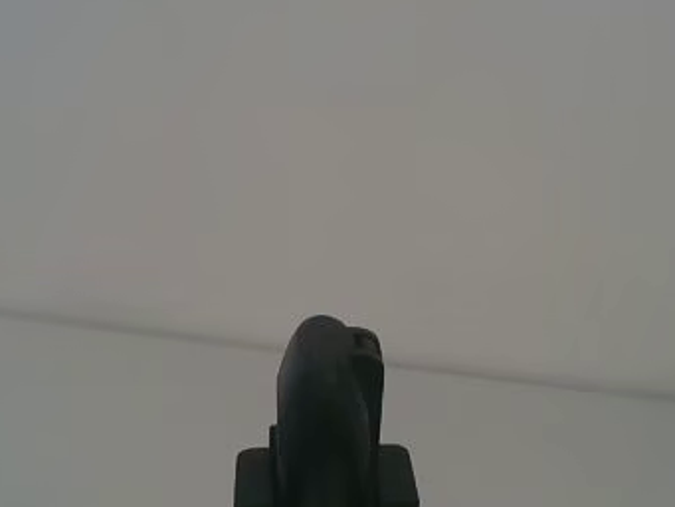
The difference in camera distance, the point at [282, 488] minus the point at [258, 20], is -33.6 cm.
